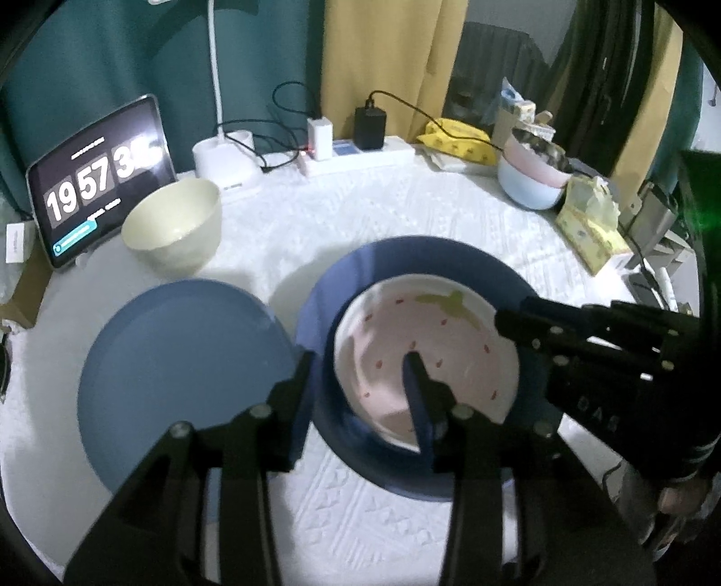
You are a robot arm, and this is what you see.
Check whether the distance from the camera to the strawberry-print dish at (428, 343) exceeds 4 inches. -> Yep.
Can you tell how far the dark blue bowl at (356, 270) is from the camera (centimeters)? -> 18.3 centimeters.
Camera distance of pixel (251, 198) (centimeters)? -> 34.6 centimeters.
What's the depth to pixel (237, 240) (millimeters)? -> 296 millimeters.
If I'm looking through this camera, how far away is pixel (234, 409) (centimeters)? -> 17.5 centimeters.
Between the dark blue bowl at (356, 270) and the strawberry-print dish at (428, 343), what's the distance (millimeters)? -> 81 millimeters.
